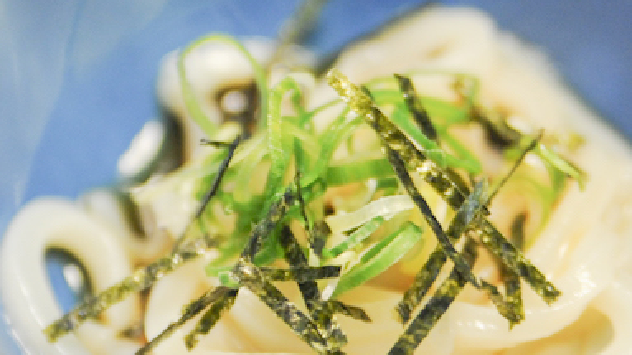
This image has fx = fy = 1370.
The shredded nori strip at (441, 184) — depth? 17.5cm
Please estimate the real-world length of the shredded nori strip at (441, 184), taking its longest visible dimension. 4.1cm
